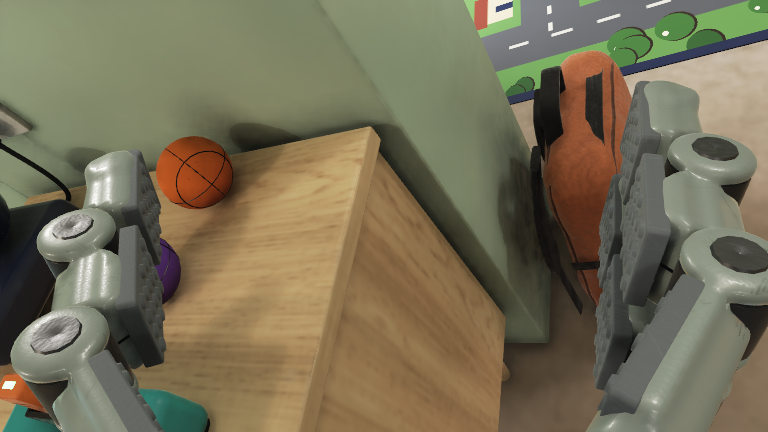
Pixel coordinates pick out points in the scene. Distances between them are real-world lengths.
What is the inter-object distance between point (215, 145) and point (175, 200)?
0.212ft

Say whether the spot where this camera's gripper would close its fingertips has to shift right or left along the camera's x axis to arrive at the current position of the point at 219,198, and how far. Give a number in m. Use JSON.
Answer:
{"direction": "left", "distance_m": 0.160}

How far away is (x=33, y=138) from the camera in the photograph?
67.3 centimetres

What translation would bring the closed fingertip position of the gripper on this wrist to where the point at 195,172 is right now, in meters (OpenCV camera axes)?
(-0.174, -0.028, 0.375)

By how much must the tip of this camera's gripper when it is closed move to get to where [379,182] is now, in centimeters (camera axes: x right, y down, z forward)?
(-0.4, -2.1, 40.7)

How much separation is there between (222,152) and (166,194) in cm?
6.6

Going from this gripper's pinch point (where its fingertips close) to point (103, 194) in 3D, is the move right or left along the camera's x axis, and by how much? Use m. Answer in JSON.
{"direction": "left", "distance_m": 0.062}

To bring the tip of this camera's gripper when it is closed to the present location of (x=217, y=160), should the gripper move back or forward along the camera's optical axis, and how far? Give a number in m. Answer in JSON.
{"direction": "forward", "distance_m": 0.388}

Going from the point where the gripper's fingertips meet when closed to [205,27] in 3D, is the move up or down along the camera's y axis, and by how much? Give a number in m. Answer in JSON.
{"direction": "up", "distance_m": 0.146}

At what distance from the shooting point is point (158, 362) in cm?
11.0

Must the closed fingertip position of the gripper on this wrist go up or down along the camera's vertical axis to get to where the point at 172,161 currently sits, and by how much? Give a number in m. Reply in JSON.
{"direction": "up", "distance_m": 0.038}

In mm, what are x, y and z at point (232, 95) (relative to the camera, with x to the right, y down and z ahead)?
(-145, -116, 540)

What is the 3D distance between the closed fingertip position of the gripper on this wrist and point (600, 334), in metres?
0.065

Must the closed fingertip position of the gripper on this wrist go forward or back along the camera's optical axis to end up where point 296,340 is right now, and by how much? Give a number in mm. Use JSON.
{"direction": "forward", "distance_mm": 285}

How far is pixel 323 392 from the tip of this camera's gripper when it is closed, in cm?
31.1

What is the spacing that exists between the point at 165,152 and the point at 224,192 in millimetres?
65

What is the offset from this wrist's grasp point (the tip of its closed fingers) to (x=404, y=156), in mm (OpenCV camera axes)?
(22, -49, 430)

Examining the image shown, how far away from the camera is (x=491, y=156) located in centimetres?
77.5

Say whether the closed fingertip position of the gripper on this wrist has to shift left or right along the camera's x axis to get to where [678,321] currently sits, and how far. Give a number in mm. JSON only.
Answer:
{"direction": "right", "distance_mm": 40}

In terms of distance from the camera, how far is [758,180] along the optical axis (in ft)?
3.073
